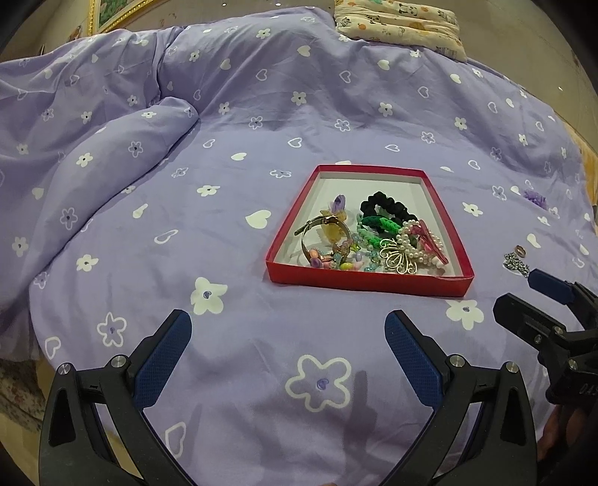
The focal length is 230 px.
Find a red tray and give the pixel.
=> column 368, row 282
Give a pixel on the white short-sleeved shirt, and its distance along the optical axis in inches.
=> White short-sleeved shirt not found.
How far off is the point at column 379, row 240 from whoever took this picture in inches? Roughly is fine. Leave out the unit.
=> 10
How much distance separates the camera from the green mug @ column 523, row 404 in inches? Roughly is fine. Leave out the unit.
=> Not visible.
